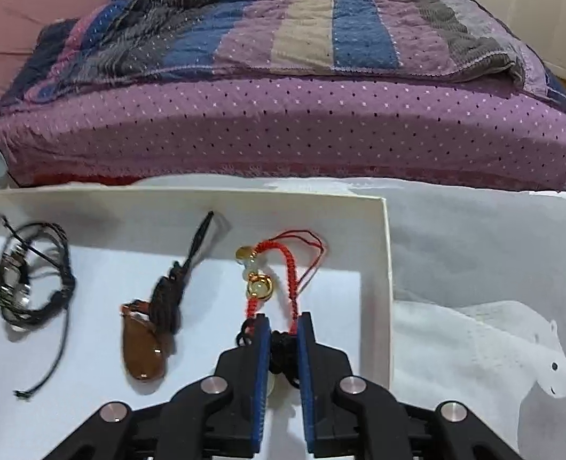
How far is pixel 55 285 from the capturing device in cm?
17.8

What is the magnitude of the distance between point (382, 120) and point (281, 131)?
9.70 inches

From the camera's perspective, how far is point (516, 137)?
65.9 centimetres

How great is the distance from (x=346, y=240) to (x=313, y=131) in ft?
2.156

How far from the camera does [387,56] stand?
27.99 inches

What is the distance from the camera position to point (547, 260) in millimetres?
160

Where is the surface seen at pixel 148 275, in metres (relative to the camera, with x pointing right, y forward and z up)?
(-0.078, 0.179, -0.026)

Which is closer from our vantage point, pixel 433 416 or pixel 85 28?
pixel 433 416

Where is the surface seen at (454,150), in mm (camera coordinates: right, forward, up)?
(433, 736, 204)

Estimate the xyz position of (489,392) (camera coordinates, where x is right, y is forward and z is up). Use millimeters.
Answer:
(102, 125, -80)

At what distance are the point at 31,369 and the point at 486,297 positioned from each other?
27.3 centimetres

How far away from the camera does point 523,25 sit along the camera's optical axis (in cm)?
138.9

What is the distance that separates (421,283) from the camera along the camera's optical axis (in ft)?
0.535

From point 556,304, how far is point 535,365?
0.043 meters

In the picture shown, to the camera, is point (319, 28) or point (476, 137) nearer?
point (476, 137)

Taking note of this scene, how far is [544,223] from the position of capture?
0.176 metres

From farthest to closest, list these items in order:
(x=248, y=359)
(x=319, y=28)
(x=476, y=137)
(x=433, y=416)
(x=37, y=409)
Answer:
(x=319, y=28) > (x=476, y=137) > (x=37, y=409) > (x=248, y=359) > (x=433, y=416)

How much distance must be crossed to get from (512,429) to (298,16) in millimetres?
1131

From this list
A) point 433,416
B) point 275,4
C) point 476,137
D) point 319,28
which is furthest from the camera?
point 275,4

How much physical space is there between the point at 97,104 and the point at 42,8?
1.096 m

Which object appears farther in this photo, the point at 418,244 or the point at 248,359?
the point at 418,244

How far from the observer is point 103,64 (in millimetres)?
886

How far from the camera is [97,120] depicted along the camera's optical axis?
82.5 cm
